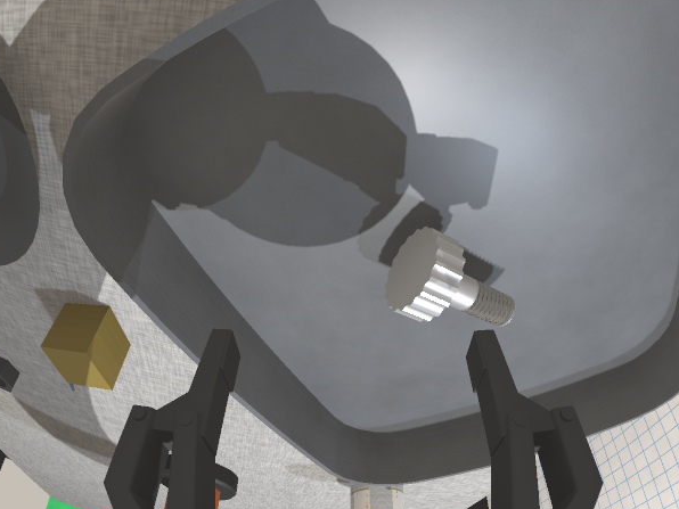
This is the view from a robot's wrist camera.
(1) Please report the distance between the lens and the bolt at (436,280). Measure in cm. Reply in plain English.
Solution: 15.5 cm or so.
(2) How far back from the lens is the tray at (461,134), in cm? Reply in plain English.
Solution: That's 15.3 cm.
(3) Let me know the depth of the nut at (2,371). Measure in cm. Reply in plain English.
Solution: I'd estimate 27.5 cm.
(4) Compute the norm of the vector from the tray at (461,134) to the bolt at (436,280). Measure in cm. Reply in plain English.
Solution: I get 5.8 cm.
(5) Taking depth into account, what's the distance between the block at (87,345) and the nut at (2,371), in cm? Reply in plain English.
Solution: Best guess: 18.1 cm.
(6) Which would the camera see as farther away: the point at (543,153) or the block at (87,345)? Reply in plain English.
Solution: the block at (87,345)
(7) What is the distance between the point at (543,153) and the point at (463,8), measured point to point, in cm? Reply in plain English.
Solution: About 7.0 cm apart.
